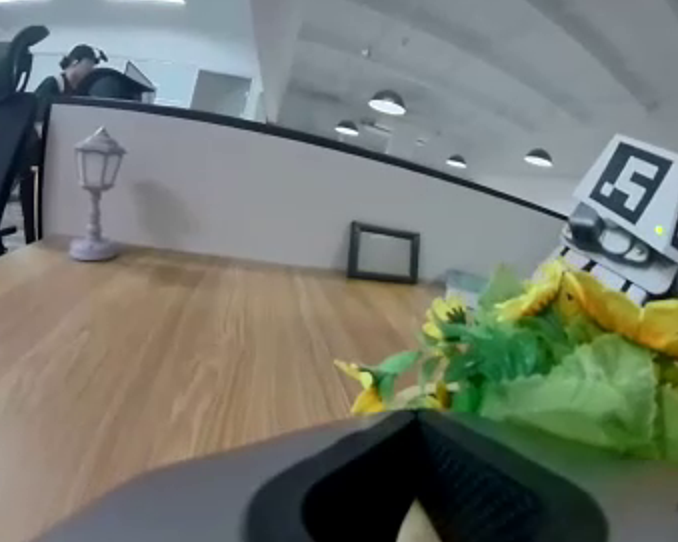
Query: What depth would a depth sensor at the camera report for the point at (601, 201)?
Result: 6.4 inches
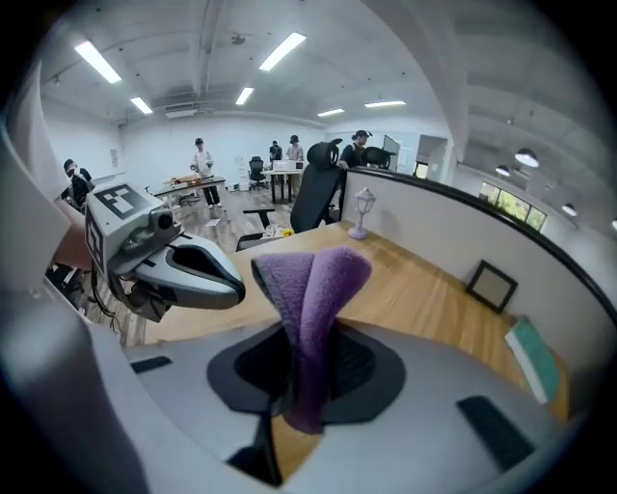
Query: What depth would a depth sensor at the camera report for the cloth at pixel (314, 286)?
Result: 3.4 inches
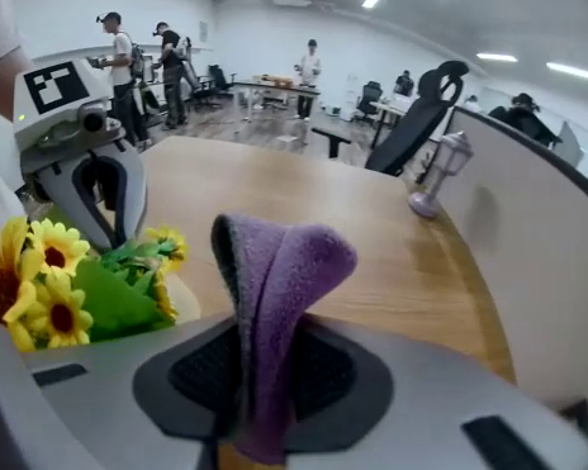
Query: What depth would a depth sensor at the camera report for the pot at pixel (181, 297)?
Result: 7.2 inches
